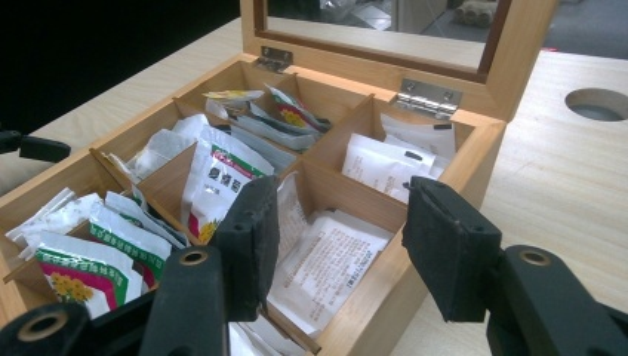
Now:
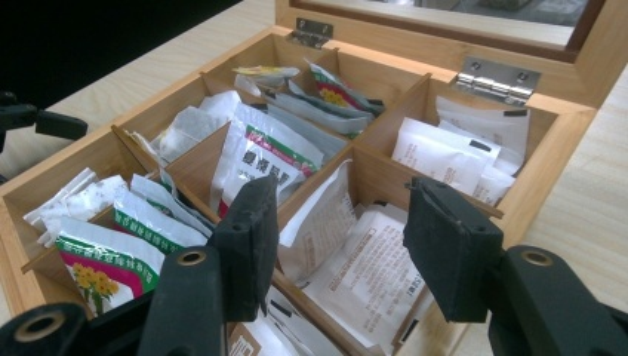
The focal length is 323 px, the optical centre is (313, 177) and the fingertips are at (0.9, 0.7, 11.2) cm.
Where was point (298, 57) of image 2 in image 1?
[262, 81]
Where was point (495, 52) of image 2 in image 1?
[425, 75]
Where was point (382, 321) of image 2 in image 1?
[325, 310]
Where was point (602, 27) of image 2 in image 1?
[501, 54]
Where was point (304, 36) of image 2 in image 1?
[268, 62]
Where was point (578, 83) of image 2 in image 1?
[490, 100]
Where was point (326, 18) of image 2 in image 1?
[286, 46]
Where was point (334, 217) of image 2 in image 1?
[286, 223]
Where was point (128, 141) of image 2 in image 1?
[104, 162]
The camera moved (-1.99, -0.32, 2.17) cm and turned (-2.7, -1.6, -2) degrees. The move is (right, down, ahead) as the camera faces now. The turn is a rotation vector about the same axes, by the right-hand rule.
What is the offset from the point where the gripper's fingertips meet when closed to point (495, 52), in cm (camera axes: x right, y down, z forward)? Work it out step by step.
Same point in image 1: (425, 75)
Lens distortion: small
Without the rotation = (425, 75) rotated by (2.7, 1.6, 2) degrees = (441, 61)
Parallax in x = 441 - 495 = -54 px
Pixels from centre = 441 - 313 = 128 px
Depth = (focal length * move right - pixels from centre * move ahead) / parallax = (323 * (-1.99) - 128 * 2.17) / (-54) = (-642.77 - 277.76) / (-54) = -920.53 / (-54) = 17.0 cm
Right of the camera = (x - centre x) * depth / focal length = (495 - 313) * 17.0 / 323 = 9.6 cm
Down from the camera = (y - centre y) * depth / focal length = (52 - 177) * 17.0 / 323 = -6.6 cm
Offset = (right, down, depth) - fingertips = (9.6, -6.6, 17.0) - (0.9, 0.7, 11.2) = (8.7, -7.3, 5.8) cm
Is that point where the fingertips would close? no
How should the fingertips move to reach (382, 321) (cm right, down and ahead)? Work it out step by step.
Same point in image 1: (325, 310)
Lens distortion: small
Without the rotation = (325, 310) rotated by (2.7, 1.6, 2) degrees = (329, 293)
Parallax in x = 329 - 382 = -53 px
Pixels from centre = 329 - 313 = 16 px
Depth = (focal length * move right - pixels from centre * move ahead) / parallax = (323 * (-1.99) - 16 * 2.17) / (-53) = (-642.77 - 34.72) / (-53) = -677.49 / (-53) = 12.8 cm
Right of the camera = (x - centre x) * depth / focal length = (382 - 313) * 12.8 / 323 = 2.7 cm
Down from the camera = (y - centre y) * depth / focal length = (321 - 177) * 12.8 / 323 = 5.7 cm
Offset = (right, down, depth) - fingertips = (2.7, 5.7, 12.8) - (0.9, 0.7, 11.2) = (1.8, 5.0, 1.6) cm
Is that point where the fingertips would close? no
